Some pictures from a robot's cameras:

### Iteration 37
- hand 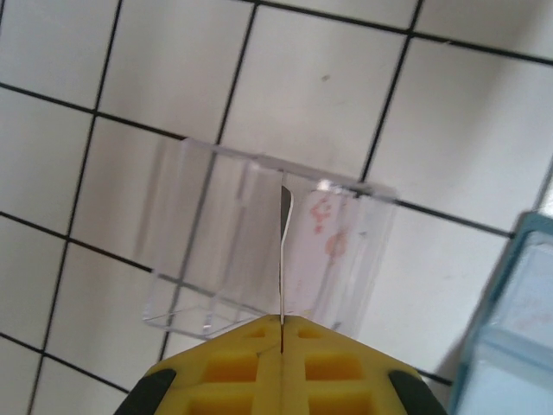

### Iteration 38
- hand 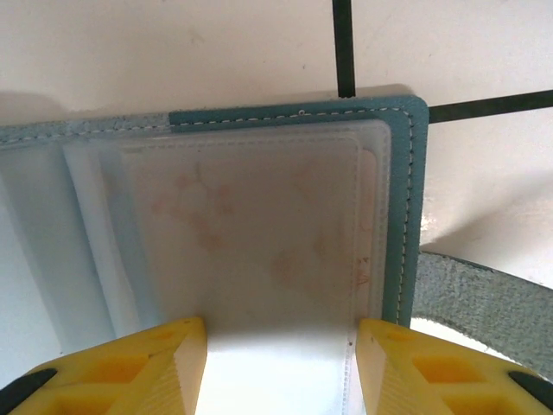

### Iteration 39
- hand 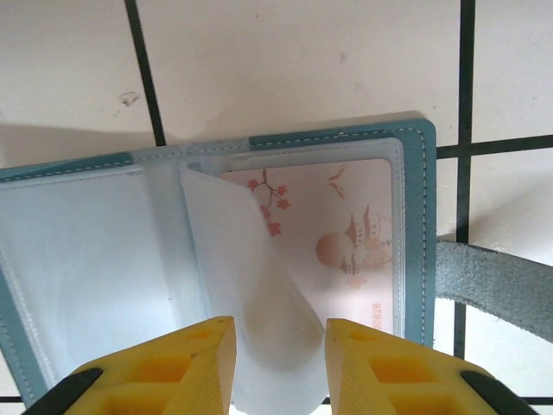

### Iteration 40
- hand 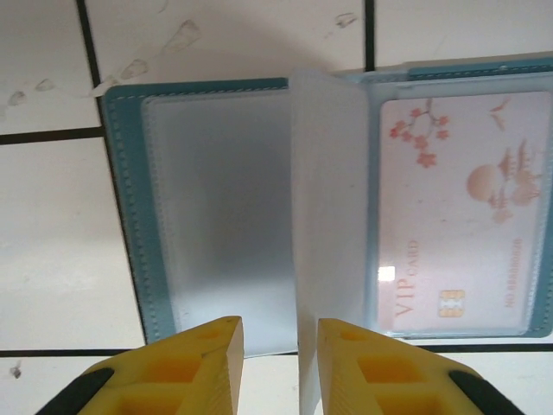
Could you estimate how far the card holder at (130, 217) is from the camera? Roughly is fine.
Approx. 14 cm

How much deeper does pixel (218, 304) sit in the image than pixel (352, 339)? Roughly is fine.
Approx. 7 cm

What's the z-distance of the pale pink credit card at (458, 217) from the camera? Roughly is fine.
Approx. 12 cm

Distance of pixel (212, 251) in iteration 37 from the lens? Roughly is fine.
Approx. 24 cm

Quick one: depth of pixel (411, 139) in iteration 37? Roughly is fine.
Approx. 21 cm

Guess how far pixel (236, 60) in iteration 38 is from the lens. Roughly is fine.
Approx. 8 cm

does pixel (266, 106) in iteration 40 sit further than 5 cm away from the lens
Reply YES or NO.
YES

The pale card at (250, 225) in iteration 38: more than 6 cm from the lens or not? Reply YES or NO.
YES

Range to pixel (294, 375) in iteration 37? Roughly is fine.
Approx. 6 cm

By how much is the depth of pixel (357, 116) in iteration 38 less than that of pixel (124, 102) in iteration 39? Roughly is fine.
4 cm

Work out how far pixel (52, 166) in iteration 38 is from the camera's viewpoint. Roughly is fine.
Approx. 8 cm

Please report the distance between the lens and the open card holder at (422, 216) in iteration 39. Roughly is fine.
Approx. 11 cm

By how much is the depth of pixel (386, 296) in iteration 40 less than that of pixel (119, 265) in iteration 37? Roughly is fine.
12 cm

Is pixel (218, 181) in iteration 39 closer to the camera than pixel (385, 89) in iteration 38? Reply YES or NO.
NO

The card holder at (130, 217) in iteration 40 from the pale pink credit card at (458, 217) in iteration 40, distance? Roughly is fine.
Approx. 13 cm

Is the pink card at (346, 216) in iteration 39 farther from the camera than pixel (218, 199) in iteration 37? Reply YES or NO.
NO

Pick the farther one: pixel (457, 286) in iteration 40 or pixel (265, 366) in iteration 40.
Pixel (265, 366) in iteration 40

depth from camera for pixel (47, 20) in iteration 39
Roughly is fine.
Approx. 11 cm

